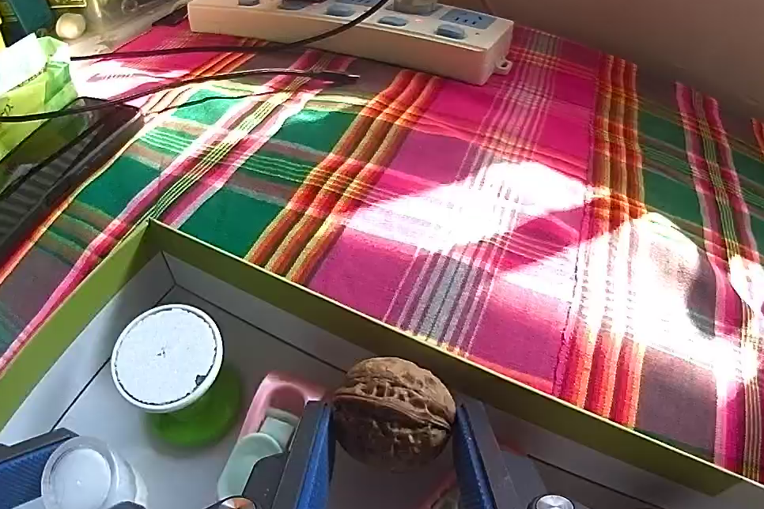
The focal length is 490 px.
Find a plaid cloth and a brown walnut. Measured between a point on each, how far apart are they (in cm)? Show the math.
Plaid cloth: pixel (512, 175), depth: about 22.2 cm
Brown walnut: pixel (393, 414), depth: about 10.8 cm
Difference across the image: about 10.1 cm
Depth difference = 22.2 - 10.8 = 11.4 cm
Straight-line distance = sqrt(difference across the image^2 + depth difference^2) = sqrt(10.1^2 + 11.4^2) = 15.2 cm
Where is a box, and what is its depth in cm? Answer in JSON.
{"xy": [472, 377], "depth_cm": 12.7}
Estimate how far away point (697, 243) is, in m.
0.208
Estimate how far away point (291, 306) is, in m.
0.143
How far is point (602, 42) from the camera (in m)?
0.357
